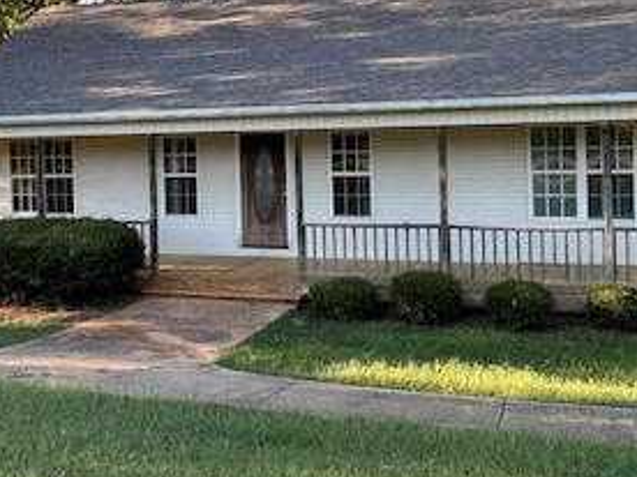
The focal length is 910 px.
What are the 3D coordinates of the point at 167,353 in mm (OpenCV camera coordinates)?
(-1554, 1162, 9399)

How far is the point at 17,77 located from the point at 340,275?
7179 millimetres

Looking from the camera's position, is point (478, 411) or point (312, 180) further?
point (312, 180)

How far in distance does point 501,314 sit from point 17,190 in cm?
902

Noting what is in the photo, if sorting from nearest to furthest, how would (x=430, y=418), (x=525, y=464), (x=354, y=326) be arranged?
(x=525, y=464), (x=430, y=418), (x=354, y=326)

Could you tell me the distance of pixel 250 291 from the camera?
40.5 feet

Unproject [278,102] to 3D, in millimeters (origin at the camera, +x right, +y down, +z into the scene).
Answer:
(-541, -1809, 11976)

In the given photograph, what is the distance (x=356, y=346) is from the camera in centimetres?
1012

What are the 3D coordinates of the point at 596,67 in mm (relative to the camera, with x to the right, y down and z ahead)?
(3496, -2184, 11764)

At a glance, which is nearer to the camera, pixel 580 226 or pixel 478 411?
pixel 478 411

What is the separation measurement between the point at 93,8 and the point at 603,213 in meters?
11.6

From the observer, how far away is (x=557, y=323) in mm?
11315

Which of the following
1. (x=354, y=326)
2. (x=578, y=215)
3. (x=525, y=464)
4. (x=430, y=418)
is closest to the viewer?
(x=525, y=464)

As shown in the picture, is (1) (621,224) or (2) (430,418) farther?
(1) (621,224)

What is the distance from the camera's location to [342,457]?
5.65 metres

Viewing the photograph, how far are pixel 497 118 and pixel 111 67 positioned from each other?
23.2ft

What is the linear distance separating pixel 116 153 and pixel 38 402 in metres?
8.75

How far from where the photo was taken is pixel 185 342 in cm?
996

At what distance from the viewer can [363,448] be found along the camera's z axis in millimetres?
5934

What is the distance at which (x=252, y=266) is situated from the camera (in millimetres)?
13842

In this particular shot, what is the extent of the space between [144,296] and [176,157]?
10.4ft

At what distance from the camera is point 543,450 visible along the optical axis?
6.08m

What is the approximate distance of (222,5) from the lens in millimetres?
17906
